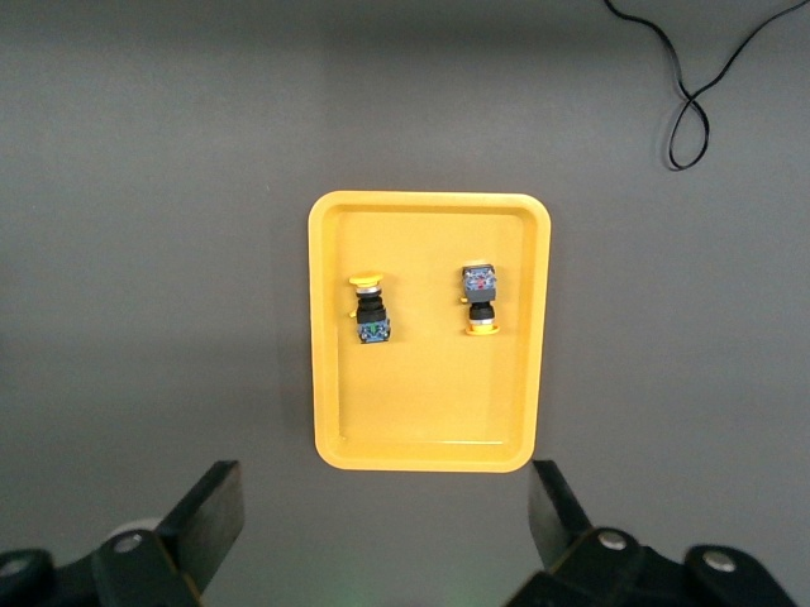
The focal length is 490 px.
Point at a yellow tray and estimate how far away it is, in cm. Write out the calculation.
Pixel: (434, 397)
Endpoints: (424, 469), (430, 193)
Apparent span = sqrt((430 - 424)^2 + (469 - 193)^2) = 276 px
True span ≈ 33.1 cm
Depth = focal length * true span / apparent span = 490 * 33.1 / 276 = 58.8 cm
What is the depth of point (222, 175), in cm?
55.7
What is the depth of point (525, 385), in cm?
57.7
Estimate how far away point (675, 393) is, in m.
0.60
